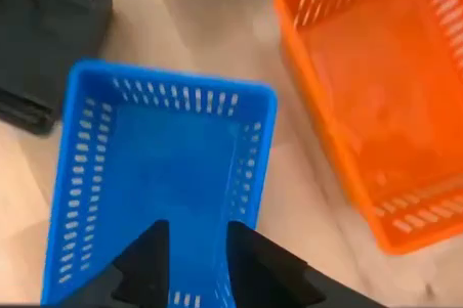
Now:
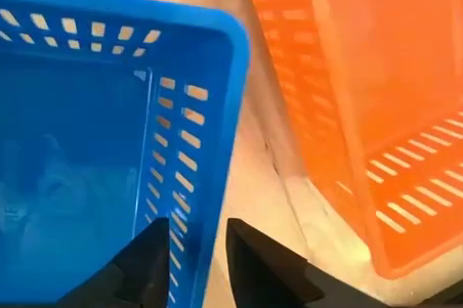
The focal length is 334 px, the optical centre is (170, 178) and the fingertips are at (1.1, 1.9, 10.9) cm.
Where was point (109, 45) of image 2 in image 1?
[215, 107]
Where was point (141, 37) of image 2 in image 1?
[230, 100]
